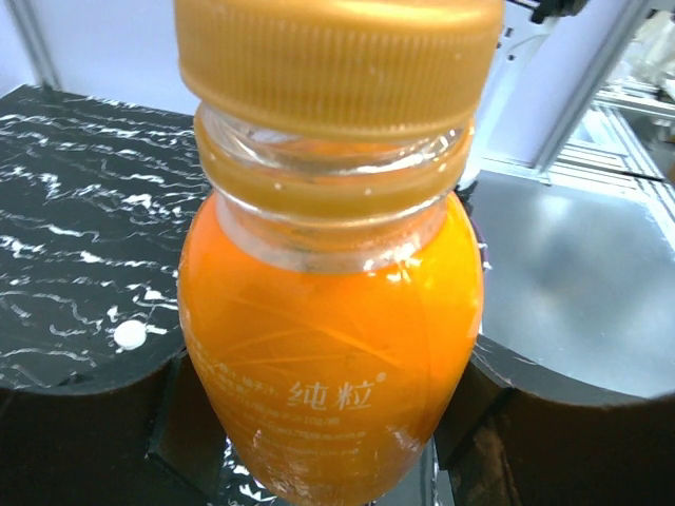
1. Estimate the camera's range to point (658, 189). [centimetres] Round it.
85 cm.
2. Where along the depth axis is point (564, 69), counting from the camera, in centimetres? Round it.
69 cm.
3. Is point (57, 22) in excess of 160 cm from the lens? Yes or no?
No.
